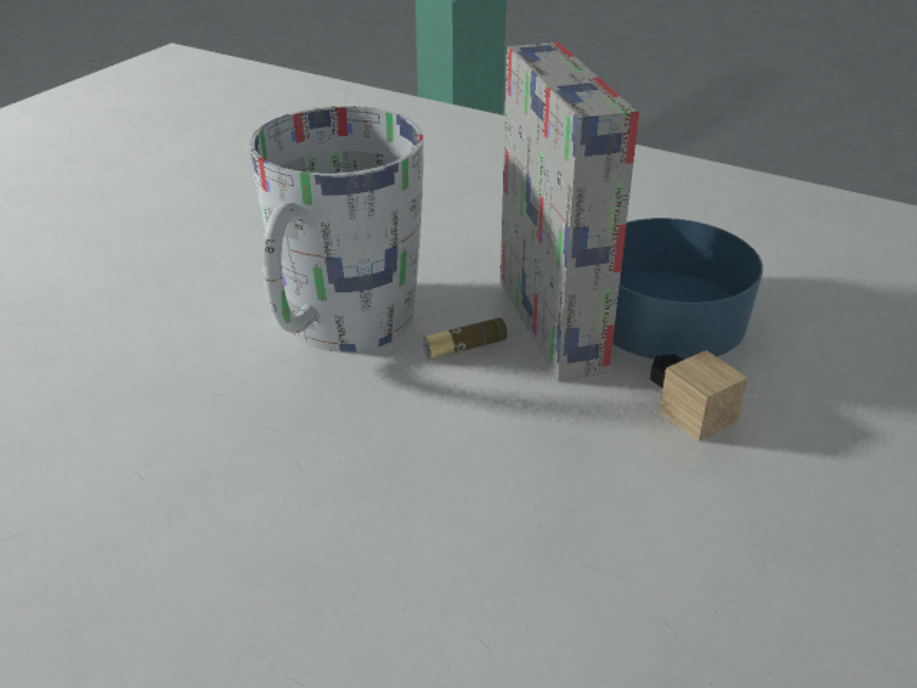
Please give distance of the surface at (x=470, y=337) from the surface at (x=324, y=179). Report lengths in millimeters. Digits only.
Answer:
131
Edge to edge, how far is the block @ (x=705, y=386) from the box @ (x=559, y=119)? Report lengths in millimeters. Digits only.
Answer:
42
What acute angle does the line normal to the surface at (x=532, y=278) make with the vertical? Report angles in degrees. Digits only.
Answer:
90
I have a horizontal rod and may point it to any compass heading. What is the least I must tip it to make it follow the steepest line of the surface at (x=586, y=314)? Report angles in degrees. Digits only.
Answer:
90
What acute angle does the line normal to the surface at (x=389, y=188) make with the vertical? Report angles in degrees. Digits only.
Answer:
88
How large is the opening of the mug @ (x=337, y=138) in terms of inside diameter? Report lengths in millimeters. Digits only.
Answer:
92
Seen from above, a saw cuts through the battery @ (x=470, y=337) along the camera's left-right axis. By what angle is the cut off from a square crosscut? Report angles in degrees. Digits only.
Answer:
66
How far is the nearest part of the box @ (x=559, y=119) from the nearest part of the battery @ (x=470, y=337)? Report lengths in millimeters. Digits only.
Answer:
16
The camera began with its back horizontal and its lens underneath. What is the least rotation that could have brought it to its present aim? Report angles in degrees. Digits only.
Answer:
55
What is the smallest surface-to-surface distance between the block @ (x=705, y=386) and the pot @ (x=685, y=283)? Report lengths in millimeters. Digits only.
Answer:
28
